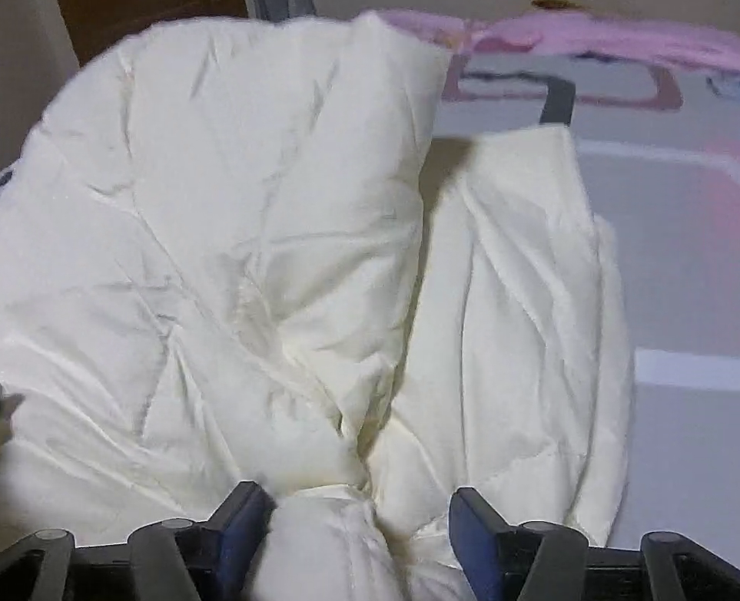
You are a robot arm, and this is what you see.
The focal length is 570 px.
[request] The surface at [669, 206] and the surface at [663, 490]: distance? Roughly is fine.
[reply] Around 19 centimeters
[request] The surface at [714, 407] and the surface at [599, 21]: distance? Roughly is fine.
[reply] Around 75 centimeters
[request] The surface at [735, 506] and the surface at [675, 361]: distance? Roughly is fine.
[reply] Around 6 centimeters
[request] Is it the surface at [663, 490] or the surface at [681, 206] that's farther from the camera?
[reply] The surface at [681, 206]
[request] Which of the surface at [714, 407] and the surface at [735, 506] is at the greater distance from the camera?
[reply] The surface at [714, 407]
